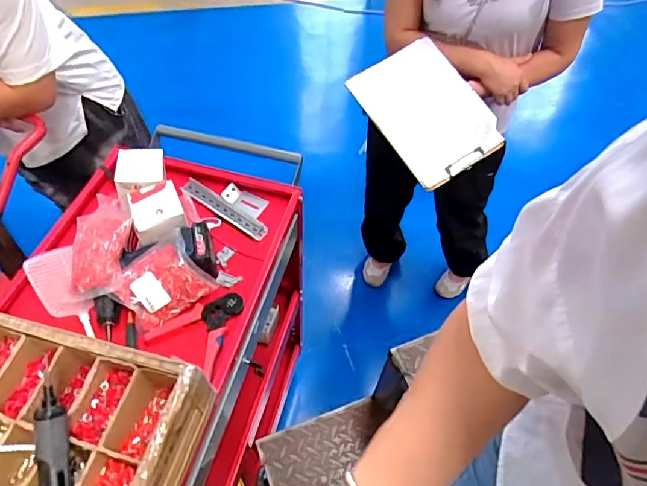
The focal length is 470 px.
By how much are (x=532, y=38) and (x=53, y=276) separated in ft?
3.67

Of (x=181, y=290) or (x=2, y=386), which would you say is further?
(x=181, y=290)

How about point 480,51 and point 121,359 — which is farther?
point 480,51

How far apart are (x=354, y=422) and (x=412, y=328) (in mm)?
729

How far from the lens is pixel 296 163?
1.04m

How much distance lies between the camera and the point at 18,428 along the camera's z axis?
59.5cm

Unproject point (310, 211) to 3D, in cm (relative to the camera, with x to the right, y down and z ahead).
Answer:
(-5.6, -13.4, 200.2)

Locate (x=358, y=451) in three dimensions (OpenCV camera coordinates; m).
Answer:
(0.079, 0.470, 1.067)

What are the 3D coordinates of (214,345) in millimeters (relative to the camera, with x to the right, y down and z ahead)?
(-178, 167, 778)

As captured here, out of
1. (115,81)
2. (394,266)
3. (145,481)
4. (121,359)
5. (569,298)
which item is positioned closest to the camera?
(569,298)

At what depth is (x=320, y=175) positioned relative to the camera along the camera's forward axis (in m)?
2.11

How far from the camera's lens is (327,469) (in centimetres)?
104.2

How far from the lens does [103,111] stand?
1.17 metres

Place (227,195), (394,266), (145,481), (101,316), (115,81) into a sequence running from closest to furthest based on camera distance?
(145,481), (101,316), (227,195), (115,81), (394,266)

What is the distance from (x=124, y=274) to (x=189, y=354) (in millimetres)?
172

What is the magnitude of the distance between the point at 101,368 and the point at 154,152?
445 mm

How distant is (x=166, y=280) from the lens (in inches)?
31.82

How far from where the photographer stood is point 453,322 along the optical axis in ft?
1.28

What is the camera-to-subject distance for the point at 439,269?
1.83 m

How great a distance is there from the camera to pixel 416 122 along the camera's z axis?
1000 mm

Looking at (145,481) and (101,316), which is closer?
(145,481)

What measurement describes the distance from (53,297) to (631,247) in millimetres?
882

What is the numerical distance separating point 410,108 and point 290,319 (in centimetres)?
62.6
